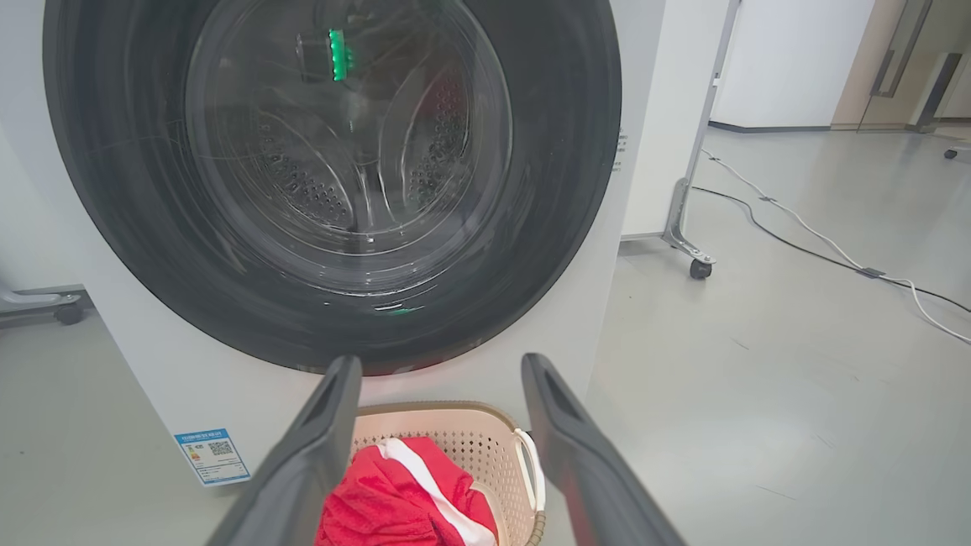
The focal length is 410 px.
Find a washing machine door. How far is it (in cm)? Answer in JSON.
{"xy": [333, 176], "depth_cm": 44.8}
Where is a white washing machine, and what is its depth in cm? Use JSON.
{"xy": [172, 378], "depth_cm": 48.2}
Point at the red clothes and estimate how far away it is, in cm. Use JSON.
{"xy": [391, 522], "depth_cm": 43.2}
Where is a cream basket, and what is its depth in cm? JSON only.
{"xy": [484, 436], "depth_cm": 54.7}
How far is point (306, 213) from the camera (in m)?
0.460
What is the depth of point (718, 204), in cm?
162.0
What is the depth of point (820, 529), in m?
0.519
